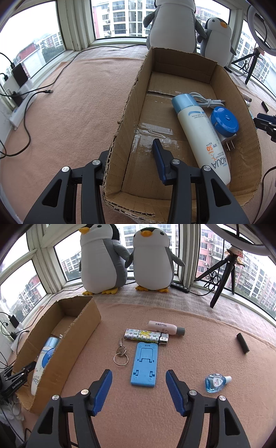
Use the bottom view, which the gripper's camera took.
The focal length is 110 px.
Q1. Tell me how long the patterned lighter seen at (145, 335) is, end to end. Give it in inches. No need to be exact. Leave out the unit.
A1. 3

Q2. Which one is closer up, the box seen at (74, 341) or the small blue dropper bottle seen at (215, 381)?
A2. small blue dropper bottle

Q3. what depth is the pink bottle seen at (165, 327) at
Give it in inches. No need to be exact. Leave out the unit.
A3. 7

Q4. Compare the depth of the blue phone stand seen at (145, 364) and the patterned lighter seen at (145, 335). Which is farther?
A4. patterned lighter

